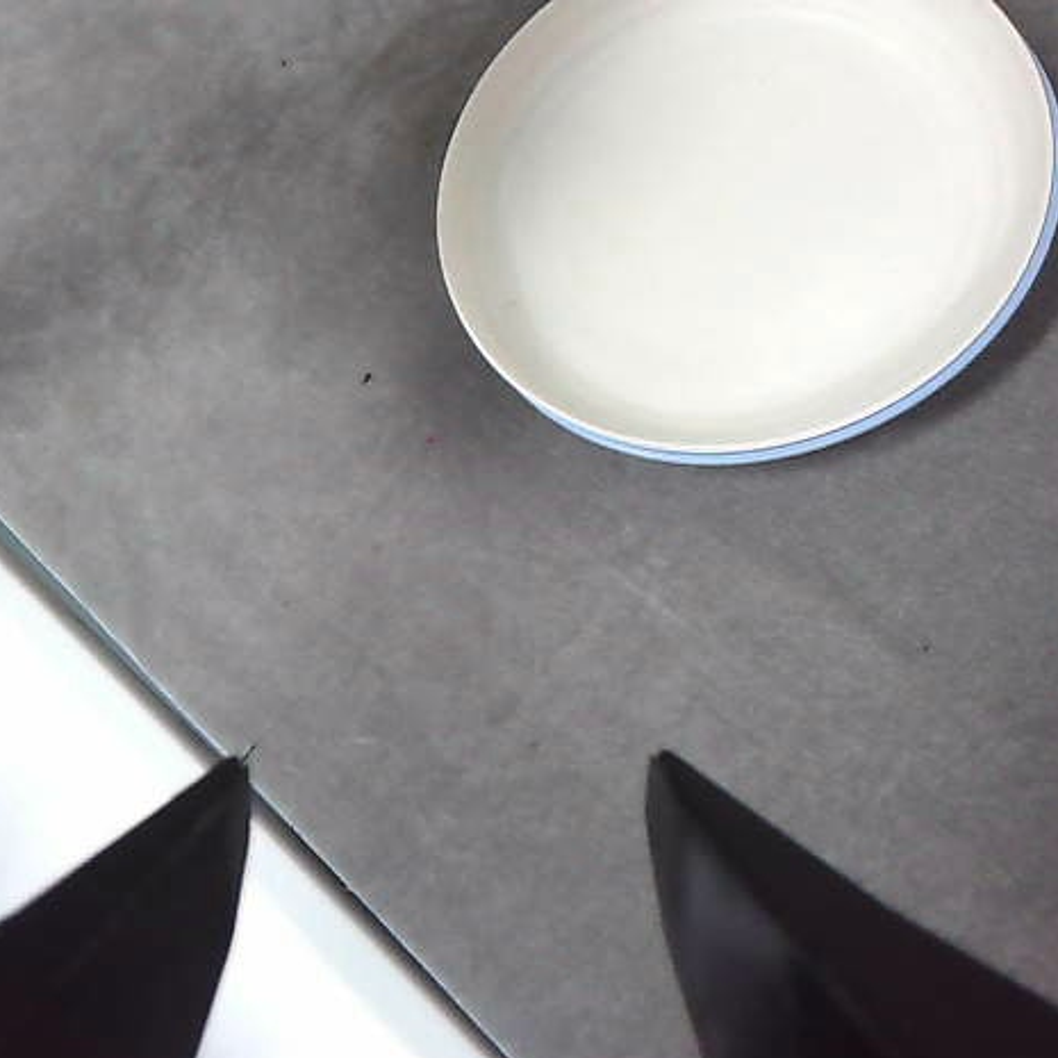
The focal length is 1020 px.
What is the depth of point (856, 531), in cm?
33.1
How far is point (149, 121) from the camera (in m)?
0.513
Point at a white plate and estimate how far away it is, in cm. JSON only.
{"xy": [756, 217], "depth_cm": 36.9}
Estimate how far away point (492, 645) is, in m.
0.368
